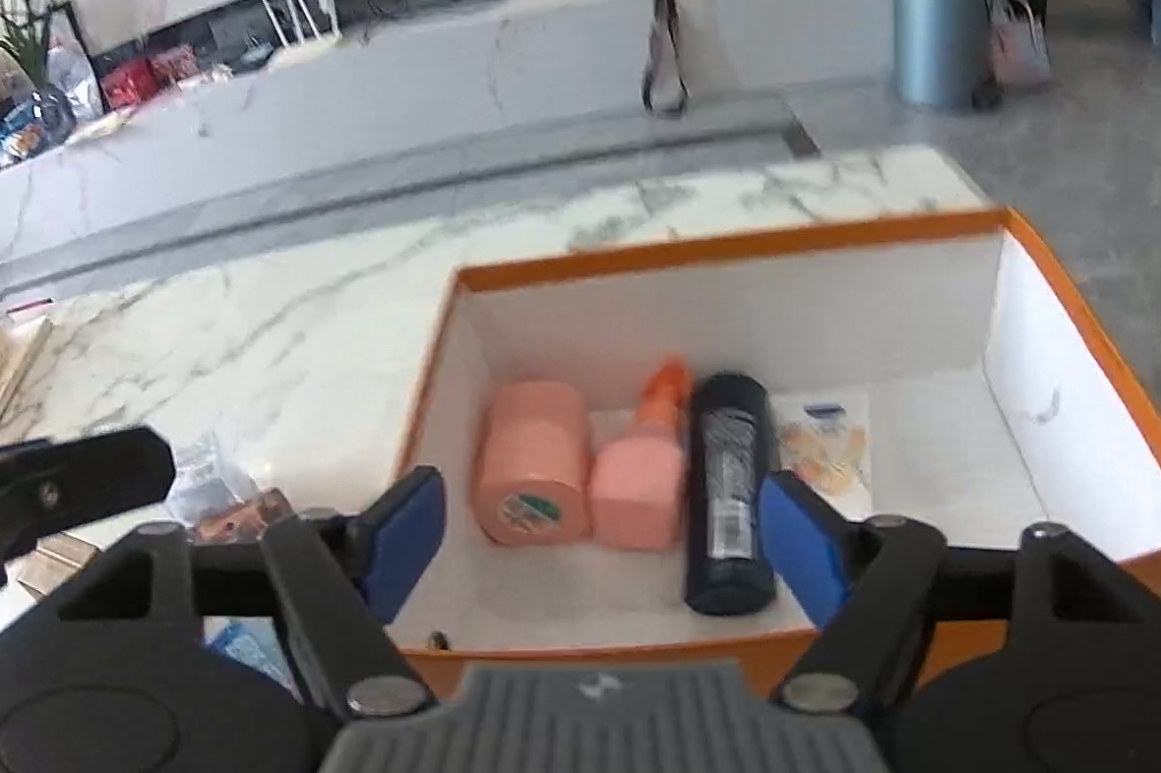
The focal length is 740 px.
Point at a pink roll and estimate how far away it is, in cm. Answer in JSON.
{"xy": [532, 476], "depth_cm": 34.2}
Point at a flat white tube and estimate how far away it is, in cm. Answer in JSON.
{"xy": [825, 442], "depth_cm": 37.3}
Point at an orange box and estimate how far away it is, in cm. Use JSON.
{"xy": [1077, 416], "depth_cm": 29.2}
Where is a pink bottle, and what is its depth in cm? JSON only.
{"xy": [643, 486], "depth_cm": 34.2}
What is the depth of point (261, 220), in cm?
174.0
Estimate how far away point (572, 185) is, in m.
1.592
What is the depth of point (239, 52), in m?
1.871
